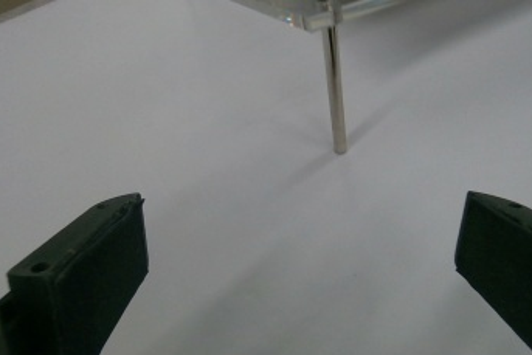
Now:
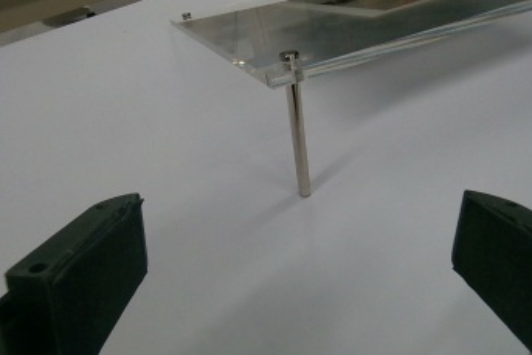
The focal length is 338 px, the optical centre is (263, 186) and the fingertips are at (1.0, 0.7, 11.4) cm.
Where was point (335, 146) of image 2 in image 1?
[372, 98]
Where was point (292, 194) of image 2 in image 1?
[326, 151]
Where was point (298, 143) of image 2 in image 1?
[334, 95]
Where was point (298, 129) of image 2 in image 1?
[335, 80]
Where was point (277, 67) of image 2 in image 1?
[314, 8]
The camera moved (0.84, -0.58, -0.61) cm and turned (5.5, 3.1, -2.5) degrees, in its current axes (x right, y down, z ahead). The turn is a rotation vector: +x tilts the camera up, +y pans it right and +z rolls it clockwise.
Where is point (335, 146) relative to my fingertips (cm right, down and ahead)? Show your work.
Same point in image 1: (372, 98)
Lens distortion: small
With the camera's turn undone = (372, 98) rotated by (-5.5, -3.1, 2.5) degrees = (353, 137)
Shift in x = 353 - 335 = 18 px
Pixels from centre = 353 - 263 = 90 px
Depth = (focal length * move right - pixels from centre * move ahead) / shift = (338 * 0.84 - 90 * (-0.61)) / 18 = (283.92 - (-54.9)) / 18 = 338.82 / 18 = 18.8 cm
Right of the camera = (x - centre x) * depth / focal length = (335 - 263) * 18.8 / 338 = 4.0 cm
Down from the camera = (y - centre y) * depth / focal length = (146 - 186) * 18.8 / 338 = -2.2 cm
Offset = (right, down, depth) - fingertips = (4.0, -2.2, 18.8) - (1.0, 0.7, 11.4) = (3.0, -2.9, 7.4) cm
Would the fingertips close on that exact spot? no
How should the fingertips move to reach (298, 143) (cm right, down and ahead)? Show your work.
Same point in image 1: (334, 95)
Lens distortion: small
With the camera's turn undone = (334, 95) rotated by (-5.5, -3.1, 2.5) degrees = (317, 132)
Shift in x = 317 - 298 = 19 px
Pixels from centre = 317 - 263 = 54 px
Depth = (focal length * move right - pixels from centre * move ahead) / shift = (338 * 0.84 - 54 * (-0.61)) / 19 = (283.92 - (-32.94)) / 19 = 316.86 / 19 = 16.7 cm
Right of the camera = (x - centre x) * depth / focal length = (298 - 263) * 16.7 / 338 = 1.7 cm
Down from the camera = (y - centre y) * depth / focal length = (143 - 186) * 16.7 / 338 = -2.1 cm
Offset = (right, down, depth) - fingertips = (1.7, -2.1, 16.7) - (1.0, 0.7, 11.4) = (0.7, -2.8, 5.3) cm
Would the fingertips close on that exact spot? no
